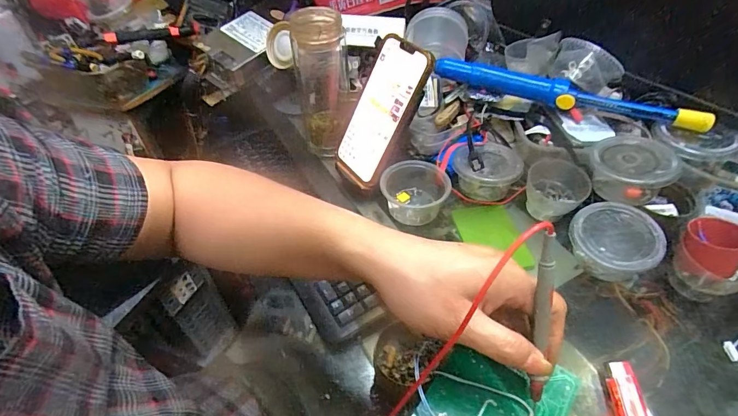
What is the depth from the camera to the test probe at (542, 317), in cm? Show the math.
Edges: (548, 232), (534, 401)
True size across the line of sight ≈ 11.4 cm
Size in pixels = √((548 − 534)² + (401 − 232)²) = 170 px
Focal length ≈ 390 px
Distance from the camera = focal length × true size / size in pixels = 390 × 11.4 / 170 = 26.2 cm
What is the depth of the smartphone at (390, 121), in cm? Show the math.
Edges: (411, 44), (354, 184)
True size across the line of sight ≈ 17.4 cm
Size in pixels = √((411 − 354)² + (184 − 44)²) = 151 px
Distance from the camera = focal length × true size / size in pixels = 390 × 17.4 / 151 = 44.9 cm
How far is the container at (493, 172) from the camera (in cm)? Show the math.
Edges: (452, 164), (524, 164)
True size across the line of sight ≈ 8.6 cm
Size in pixels = 524 − 452 = 72 px
Distance from the camera = focal length × true size / size in pixels = 390 × 8.6 / 72 = 46.6 cm
